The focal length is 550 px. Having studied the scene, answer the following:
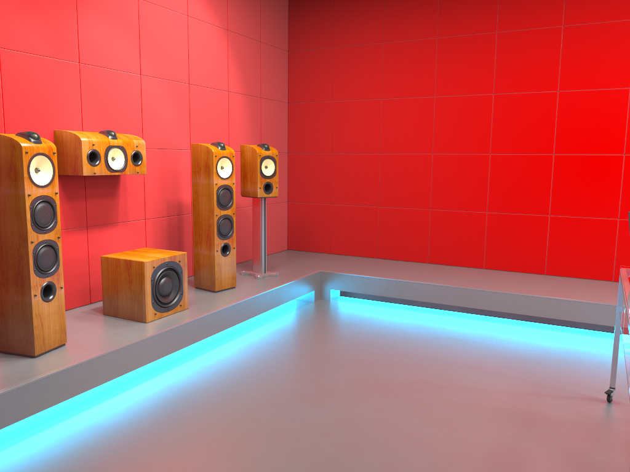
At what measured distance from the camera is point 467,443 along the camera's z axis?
2315 mm

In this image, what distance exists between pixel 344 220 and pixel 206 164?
195 cm

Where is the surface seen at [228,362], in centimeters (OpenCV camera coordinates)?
(-51, 74, 320)

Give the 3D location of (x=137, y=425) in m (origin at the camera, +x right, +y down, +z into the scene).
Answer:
(-0.79, 0.85, 2.44)

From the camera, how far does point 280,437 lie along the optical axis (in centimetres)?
235

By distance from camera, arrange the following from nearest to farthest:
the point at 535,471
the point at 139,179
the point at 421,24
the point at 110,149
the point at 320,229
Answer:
the point at 535,471
the point at 110,149
the point at 139,179
the point at 421,24
the point at 320,229

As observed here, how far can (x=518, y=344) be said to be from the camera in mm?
3577

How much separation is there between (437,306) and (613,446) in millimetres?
2150

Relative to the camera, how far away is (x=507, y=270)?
15.4ft

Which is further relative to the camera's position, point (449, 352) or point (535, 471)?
point (449, 352)

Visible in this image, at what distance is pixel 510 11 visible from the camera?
4450mm

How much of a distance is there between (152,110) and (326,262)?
2042mm

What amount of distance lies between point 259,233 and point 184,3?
71.6 inches

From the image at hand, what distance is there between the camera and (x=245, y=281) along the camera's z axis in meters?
4.20

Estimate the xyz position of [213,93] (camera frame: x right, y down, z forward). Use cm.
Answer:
(-83, -116, 444)

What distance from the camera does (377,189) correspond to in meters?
5.17

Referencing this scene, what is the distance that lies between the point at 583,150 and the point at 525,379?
2.20m

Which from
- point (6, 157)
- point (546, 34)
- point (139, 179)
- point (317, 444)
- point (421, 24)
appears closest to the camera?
point (317, 444)

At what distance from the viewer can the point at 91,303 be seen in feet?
11.5

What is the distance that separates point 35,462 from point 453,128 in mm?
3951

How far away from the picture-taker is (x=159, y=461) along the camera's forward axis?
215 cm

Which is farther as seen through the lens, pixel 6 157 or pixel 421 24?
pixel 421 24

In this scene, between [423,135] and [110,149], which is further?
[423,135]
